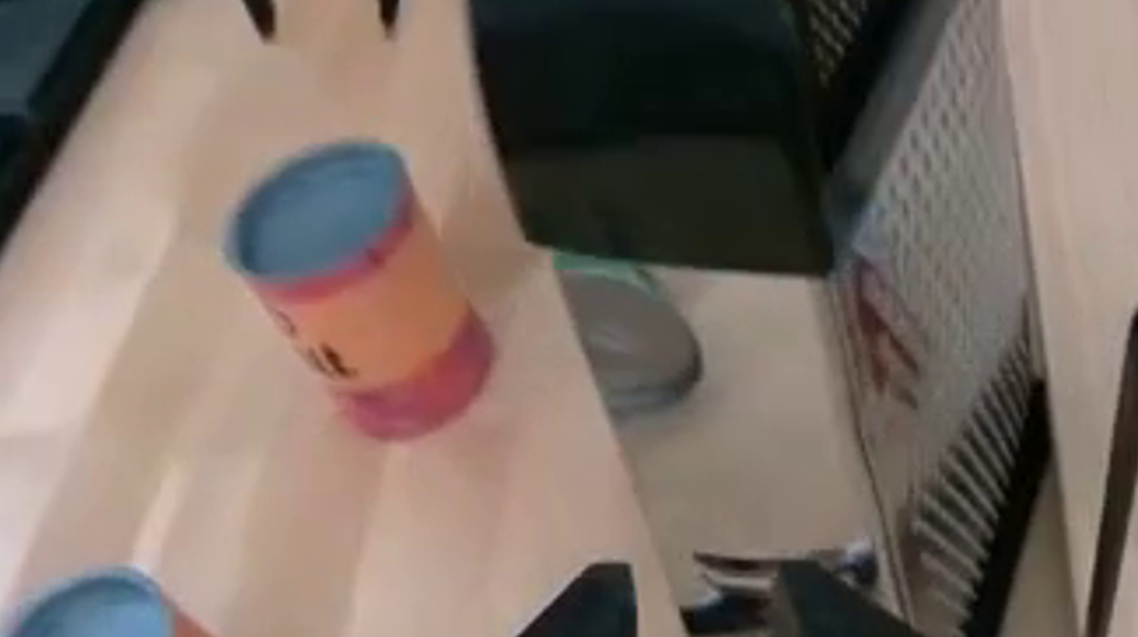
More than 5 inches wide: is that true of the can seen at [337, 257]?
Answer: Nope
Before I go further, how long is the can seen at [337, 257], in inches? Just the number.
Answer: 4.1
